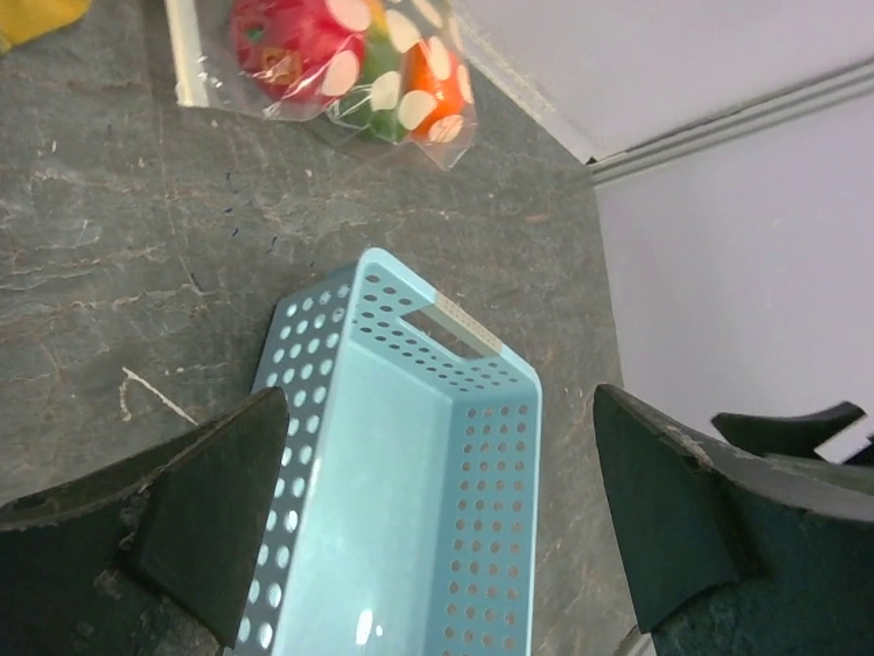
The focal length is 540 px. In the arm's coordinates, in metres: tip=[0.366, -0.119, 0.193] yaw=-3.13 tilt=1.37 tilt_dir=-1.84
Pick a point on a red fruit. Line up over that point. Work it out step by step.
Red fruit: pixel (298, 47)
Spot straight below the gripper: (136, 448)
Gap right in the picture ≈ 0.016 m
Gap up in the picture ≈ 0.218 m
Picture right, in the arm's axes = (cos(yaw), sin(yaw)) = (cos(-3.13), sin(-3.13)) = (-1.000, -0.012)
Picture up, in the arm's axes = (-sin(yaw), cos(yaw)) = (0.012, -1.000)
Move = gap right * picture right + gap up * picture up = 0.016 * (-1.000, -0.012) + 0.218 * (0.012, -1.000) = (-0.013, -0.218) m
New position = tip + move = (0.366, -0.119) + (-0.013, -0.218) = (0.353, -0.337) m
Length of the move = sqrt((-0.013)^2 + (-0.218)^2) = 0.218 m
Already lined up (within 0.02 m)? 0.218 >= 0.02, so no
